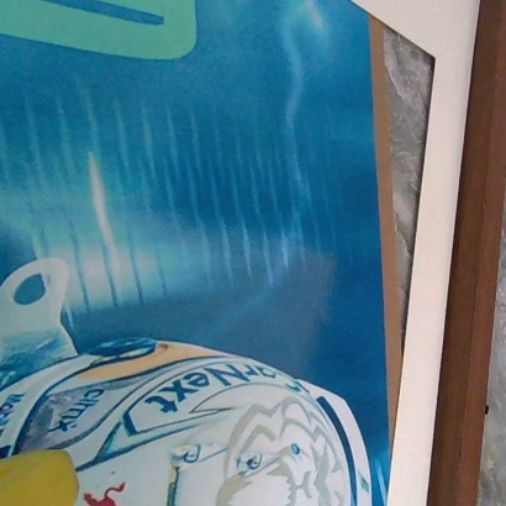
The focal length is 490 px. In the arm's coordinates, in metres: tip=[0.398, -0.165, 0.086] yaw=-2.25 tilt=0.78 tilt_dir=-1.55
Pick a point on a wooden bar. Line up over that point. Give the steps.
Wooden bar: pixel (486, 148)
Where the gripper would land: (180, 416)
Gap right in the picture ≈ 0.136 m
Gap up in the picture ≈ 0.105 m
Picture right, in the arm's axes = (cos(yaw), sin(yaw)) = (cos(-2.25), sin(-2.25)) = (-0.628, -0.778)
Picture up, in the arm's axes = (-sin(yaw), cos(yaw)) = (0.778, -0.628)
Move = gap right * picture right + gap up * picture up = 0.136 * (-0.628, -0.778) + 0.105 * (0.778, -0.628) = (-0.004, -0.172) m
Target = tip + move = (0.398, -0.165) + (-0.004, -0.172) = (0.394, -0.337) m
Distance to move = sqrt((-0.004)^2 + (-0.172)^2) = 0.172 m
Lined up before the move (within 0.02 m)? 0.172 >= 0.02, so no
